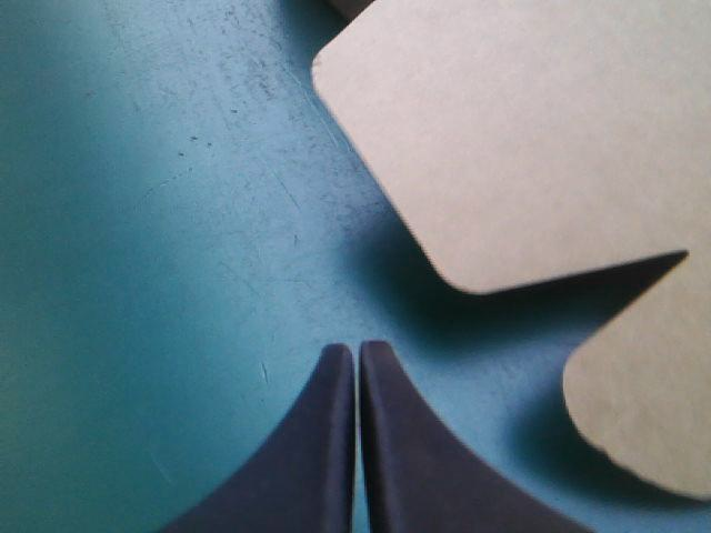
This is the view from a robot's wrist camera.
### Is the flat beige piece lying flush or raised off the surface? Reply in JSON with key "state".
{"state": "raised"}

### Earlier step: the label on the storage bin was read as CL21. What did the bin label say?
CL21

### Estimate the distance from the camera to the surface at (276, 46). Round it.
~36 centimeters

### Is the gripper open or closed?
The gripper is almost fully closed, with only a narrow gap between its fingers.

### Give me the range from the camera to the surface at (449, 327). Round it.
~26 centimeters

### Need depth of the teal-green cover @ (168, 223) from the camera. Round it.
~29 centimeters

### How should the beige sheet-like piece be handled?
Grip it gently by an edge so that it doesn't bend or crease.

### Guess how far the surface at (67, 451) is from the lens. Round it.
~23 centimeters

